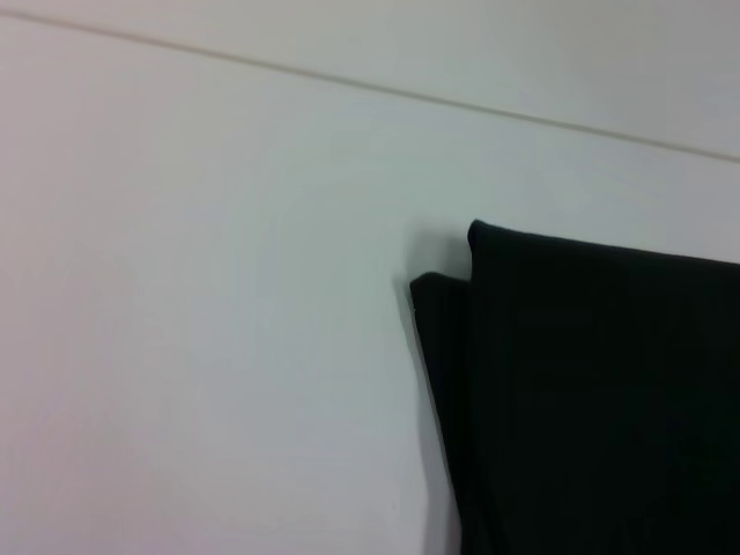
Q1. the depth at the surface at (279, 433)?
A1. around 22.7 cm

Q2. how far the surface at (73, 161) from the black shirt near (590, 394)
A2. around 21.2 cm

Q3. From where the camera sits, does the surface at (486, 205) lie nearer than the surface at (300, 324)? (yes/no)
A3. no

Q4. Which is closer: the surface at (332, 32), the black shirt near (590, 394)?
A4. the black shirt near (590, 394)

